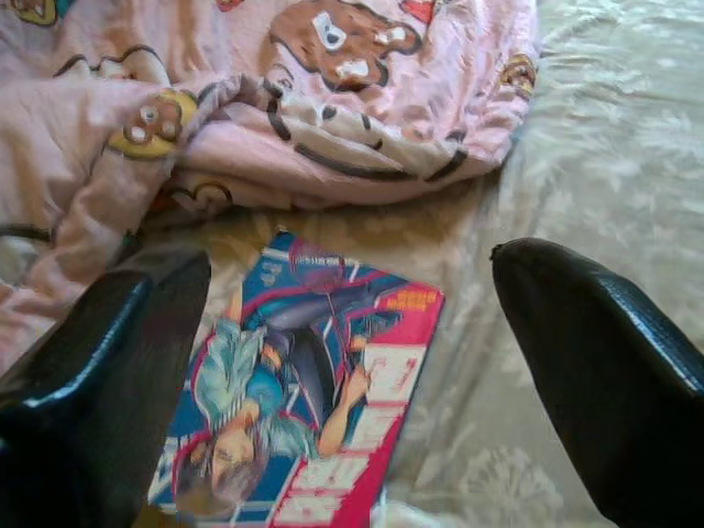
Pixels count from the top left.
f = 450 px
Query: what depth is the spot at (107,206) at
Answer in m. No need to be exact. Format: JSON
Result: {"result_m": 0.29}
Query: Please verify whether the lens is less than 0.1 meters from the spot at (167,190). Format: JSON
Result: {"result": false}
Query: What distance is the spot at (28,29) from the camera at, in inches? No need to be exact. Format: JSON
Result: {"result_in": 19}
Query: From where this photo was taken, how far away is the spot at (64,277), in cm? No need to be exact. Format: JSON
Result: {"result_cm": 29}
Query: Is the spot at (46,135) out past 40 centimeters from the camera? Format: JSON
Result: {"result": false}
